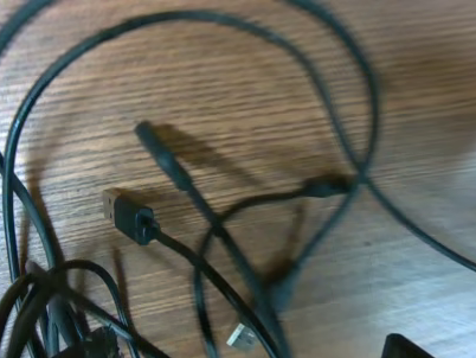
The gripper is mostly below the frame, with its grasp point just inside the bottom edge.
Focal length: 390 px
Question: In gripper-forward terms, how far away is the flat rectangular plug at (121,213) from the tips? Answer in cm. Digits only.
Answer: 7.2

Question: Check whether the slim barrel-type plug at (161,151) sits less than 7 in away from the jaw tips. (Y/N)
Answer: Y

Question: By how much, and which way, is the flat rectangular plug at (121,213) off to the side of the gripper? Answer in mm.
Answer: left by 55

